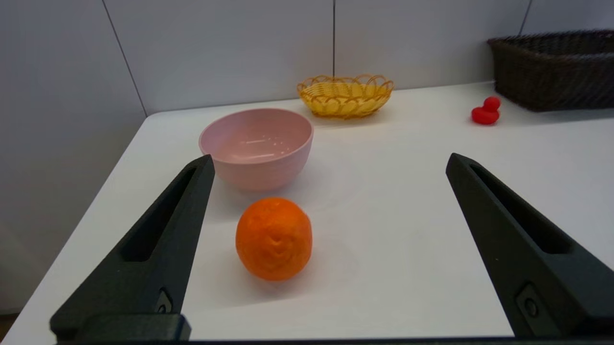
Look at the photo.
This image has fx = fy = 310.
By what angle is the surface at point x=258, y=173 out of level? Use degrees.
approximately 75°
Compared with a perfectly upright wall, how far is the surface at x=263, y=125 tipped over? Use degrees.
approximately 23°
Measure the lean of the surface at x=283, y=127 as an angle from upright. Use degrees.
approximately 24°
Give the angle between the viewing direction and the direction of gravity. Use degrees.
approximately 54°
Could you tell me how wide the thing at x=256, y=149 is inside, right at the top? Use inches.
approximately 6 in
